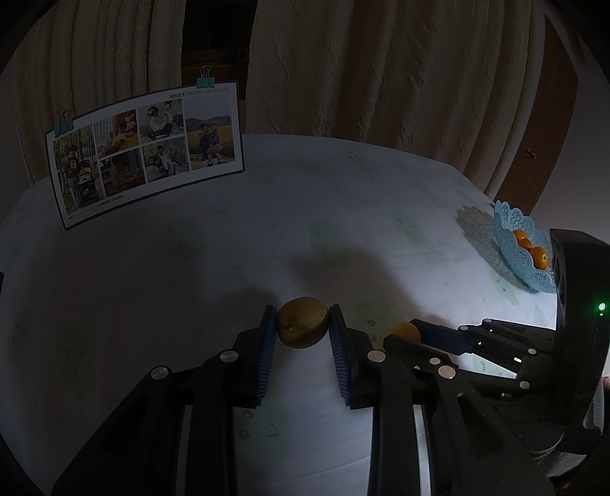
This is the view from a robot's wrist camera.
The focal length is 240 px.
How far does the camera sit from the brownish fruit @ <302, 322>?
10.8 centimeters

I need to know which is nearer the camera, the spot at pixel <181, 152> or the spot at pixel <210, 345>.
The spot at pixel <210, 345>

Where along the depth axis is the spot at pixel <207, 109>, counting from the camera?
26.1 centimeters

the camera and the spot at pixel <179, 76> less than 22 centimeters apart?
No

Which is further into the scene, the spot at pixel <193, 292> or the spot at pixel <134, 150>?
The spot at pixel <134, 150>

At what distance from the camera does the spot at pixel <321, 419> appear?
12.3 centimeters

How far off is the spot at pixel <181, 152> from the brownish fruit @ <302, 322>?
28.4 centimeters

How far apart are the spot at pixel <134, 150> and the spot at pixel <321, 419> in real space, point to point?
34.9 centimeters

